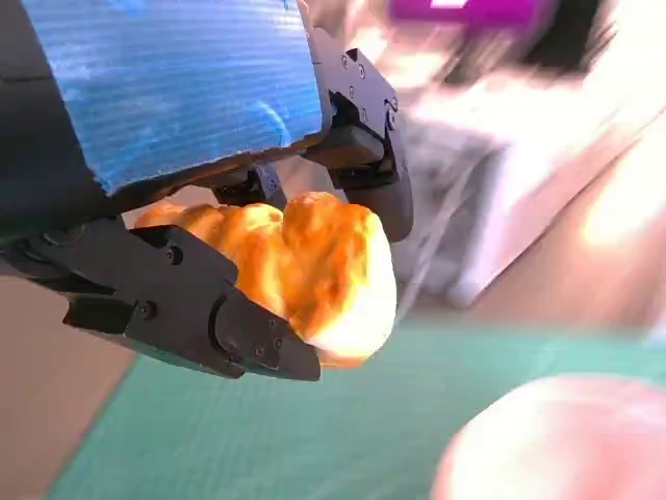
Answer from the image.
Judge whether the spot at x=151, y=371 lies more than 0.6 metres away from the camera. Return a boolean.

False

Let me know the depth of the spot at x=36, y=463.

0.278 metres

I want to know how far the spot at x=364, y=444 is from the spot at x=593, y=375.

0.242 metres

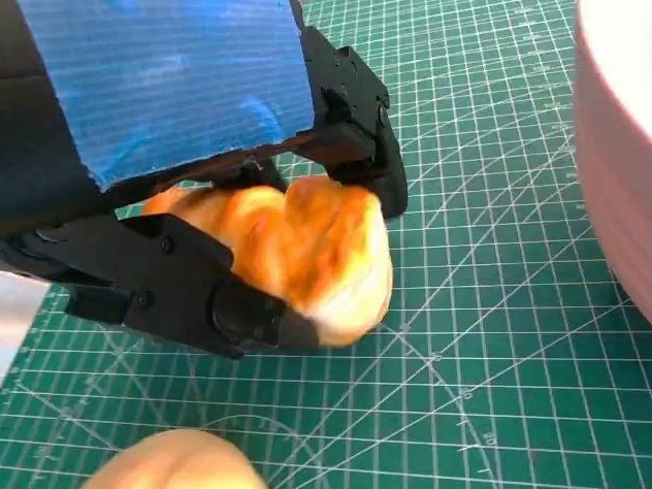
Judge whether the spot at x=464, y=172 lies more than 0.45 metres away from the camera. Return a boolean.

False

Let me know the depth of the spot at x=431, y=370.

0.148 metres

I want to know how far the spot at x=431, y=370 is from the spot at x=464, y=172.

0.099 metres

